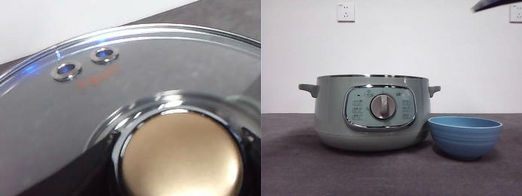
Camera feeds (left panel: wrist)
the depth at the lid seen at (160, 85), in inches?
approx. 7.1 inches
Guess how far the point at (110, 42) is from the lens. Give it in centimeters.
approx. 20.2 centimeters
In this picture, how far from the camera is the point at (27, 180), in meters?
approx. 0.157 meters
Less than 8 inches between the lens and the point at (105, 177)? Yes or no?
yes
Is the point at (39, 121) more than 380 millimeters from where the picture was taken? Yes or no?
no
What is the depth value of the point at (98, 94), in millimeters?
approx. 181 millimeters
